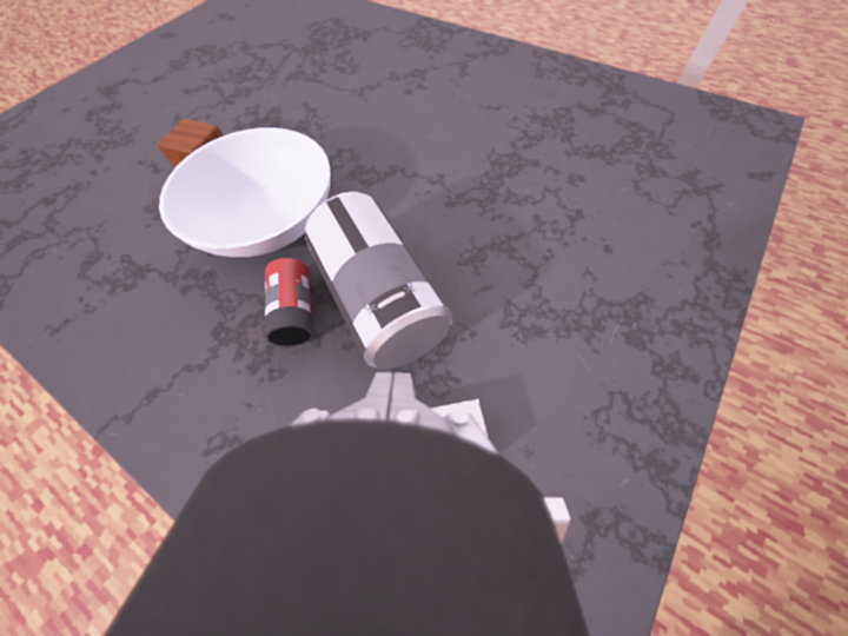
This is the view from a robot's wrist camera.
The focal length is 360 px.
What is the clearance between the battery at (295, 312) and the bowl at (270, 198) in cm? 1.3
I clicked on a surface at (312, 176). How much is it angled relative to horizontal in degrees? 49
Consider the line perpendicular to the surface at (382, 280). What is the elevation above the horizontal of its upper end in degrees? 87
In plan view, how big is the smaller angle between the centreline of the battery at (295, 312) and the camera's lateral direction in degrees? 78
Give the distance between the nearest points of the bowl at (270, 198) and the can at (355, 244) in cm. 1.1
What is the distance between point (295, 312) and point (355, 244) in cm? 6.8
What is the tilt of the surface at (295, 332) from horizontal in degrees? 89
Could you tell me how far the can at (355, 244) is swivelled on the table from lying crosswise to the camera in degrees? 61
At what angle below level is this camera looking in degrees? 62
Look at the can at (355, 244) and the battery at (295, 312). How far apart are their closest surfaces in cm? 1.0
